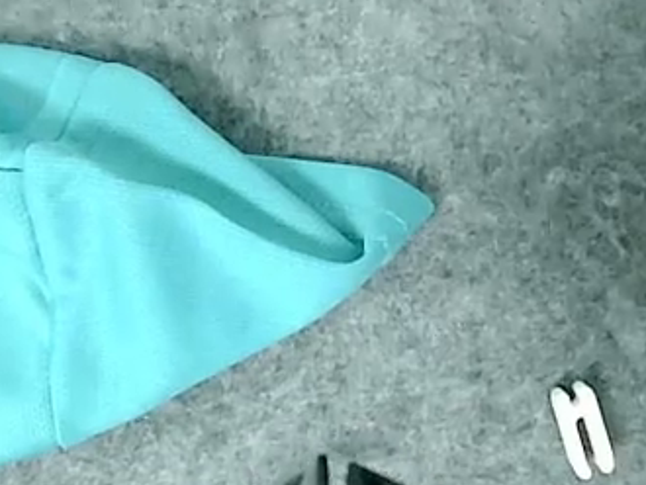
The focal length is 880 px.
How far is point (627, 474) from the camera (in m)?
0.198
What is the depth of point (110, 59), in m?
0.201
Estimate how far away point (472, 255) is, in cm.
19.7
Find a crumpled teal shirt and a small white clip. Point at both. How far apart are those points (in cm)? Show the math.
Crumpled teal shirt: pixel (14, 268), depth ~ 19.6 cm
Small white clip: pixel (582, 429), depth ~ 19.8 cm
Difference across the image ~ 13.1 cm
Depth difference = 19.8 - 19.6 = 0.2 cm
Distance = sqrt(difference across the image**2 + depth difference**2) = sqrt(13.1**2 + 0.2**2) = 13.1 cm
